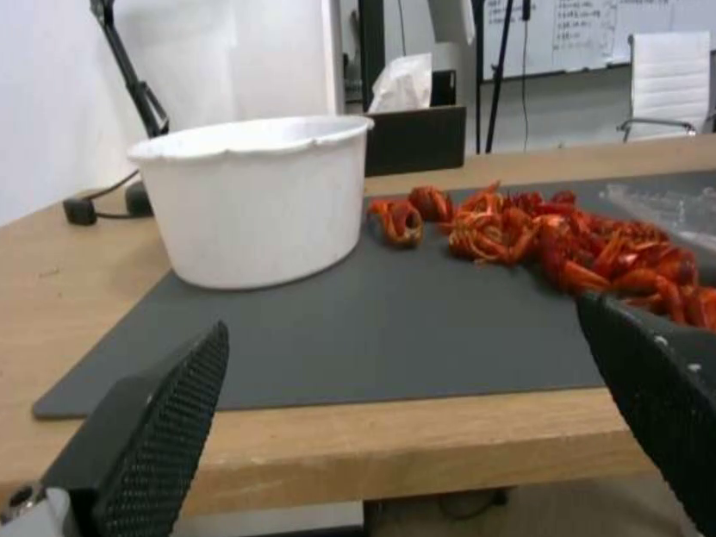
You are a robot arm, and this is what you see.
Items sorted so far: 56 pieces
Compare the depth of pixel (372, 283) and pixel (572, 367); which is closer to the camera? Pixel (572, 367)
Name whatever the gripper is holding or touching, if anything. Nothing; the gripper is empty.
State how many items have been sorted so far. 56 pieces
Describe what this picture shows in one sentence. A gripper's two black textured fingers face a wooden table with a dark grey mat, on which sit a white tub and a pile of red crayfish, with a tissue box, a whiteboard and a white chair behind.
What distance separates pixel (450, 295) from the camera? Around 31.3 cm
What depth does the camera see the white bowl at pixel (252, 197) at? Around 31.6 cm
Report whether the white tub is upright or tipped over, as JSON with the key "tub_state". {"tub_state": "upright"}
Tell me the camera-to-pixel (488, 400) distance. Around 21.3 cm
